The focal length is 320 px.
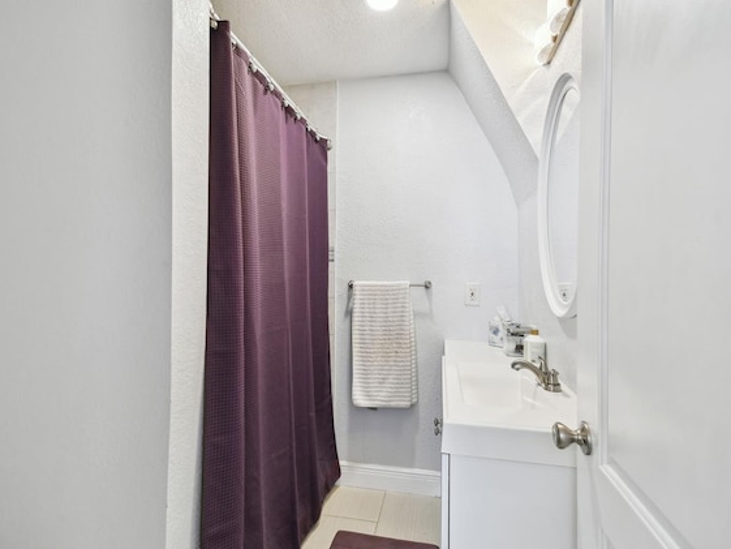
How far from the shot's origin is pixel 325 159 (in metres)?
1.78

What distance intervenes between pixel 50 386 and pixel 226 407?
0.42 m

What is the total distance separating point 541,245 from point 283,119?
3.76ft

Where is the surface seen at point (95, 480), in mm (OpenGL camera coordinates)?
(-624, -477, -750)

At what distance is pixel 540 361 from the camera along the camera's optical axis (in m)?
1.12

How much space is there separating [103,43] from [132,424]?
2.86 feet

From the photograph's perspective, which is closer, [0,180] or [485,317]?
[0,180]

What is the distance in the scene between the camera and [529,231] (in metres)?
1.45

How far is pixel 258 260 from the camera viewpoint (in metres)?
1.07

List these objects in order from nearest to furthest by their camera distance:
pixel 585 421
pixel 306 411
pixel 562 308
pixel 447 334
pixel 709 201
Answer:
pixel 709 201
pixel 585 421
pixel 562 308
pixel 306 411
pixel 447 334

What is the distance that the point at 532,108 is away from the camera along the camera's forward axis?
1246mm

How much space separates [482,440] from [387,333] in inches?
38.9

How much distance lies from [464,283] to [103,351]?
1.50 meters

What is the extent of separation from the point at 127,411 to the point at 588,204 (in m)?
1.09

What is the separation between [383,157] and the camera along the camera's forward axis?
5.92 feet

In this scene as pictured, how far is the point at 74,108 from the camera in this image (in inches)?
30.1

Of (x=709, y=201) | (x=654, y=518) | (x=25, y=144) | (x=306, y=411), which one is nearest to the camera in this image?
(x=709, y=201)

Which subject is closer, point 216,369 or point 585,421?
point 585,421

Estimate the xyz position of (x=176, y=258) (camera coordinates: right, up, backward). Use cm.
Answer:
(-41, 3, -70)

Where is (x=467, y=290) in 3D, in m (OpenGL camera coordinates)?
(0.55, -0.08, -1.70)

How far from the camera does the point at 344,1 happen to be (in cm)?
131

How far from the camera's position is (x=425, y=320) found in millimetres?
1759
